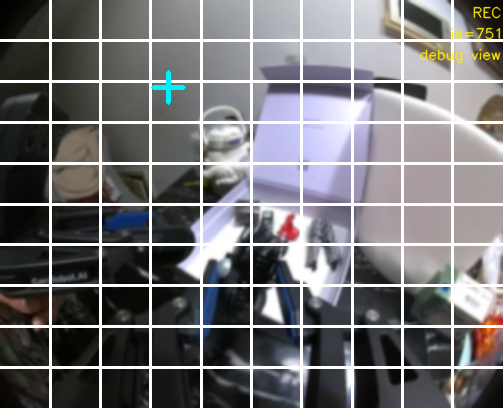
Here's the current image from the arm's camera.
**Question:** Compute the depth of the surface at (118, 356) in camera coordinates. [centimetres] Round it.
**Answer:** approx. 4 centimeters

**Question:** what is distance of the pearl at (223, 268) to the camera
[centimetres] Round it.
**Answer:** approx. 11 centimeters

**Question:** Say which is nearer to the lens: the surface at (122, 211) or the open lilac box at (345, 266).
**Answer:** the surface at (122, 211)

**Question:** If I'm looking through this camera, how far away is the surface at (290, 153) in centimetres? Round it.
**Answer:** approx. 34 centimeters

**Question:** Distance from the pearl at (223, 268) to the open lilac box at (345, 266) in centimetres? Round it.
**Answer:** approx. 17 centimeters

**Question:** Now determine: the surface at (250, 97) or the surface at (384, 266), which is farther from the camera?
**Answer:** the surface at (250, 97)

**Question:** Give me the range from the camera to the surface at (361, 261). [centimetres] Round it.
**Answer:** approx. 27 centimeters

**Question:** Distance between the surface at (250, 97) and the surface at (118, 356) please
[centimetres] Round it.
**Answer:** approx. 63 centimeters

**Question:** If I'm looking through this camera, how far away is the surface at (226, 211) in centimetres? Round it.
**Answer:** approx. 35 centimeters

